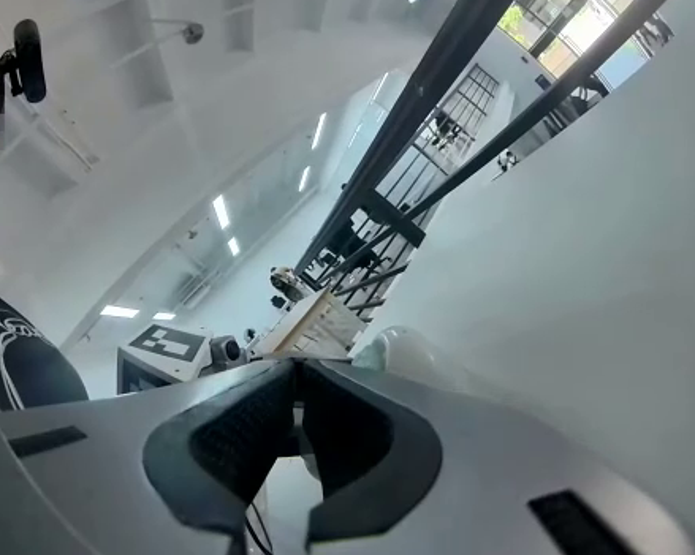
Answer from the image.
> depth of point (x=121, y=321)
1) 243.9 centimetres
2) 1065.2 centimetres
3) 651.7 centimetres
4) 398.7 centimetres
4
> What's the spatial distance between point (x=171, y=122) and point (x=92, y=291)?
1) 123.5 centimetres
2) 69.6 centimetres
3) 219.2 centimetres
3
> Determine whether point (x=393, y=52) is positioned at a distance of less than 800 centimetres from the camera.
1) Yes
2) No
1
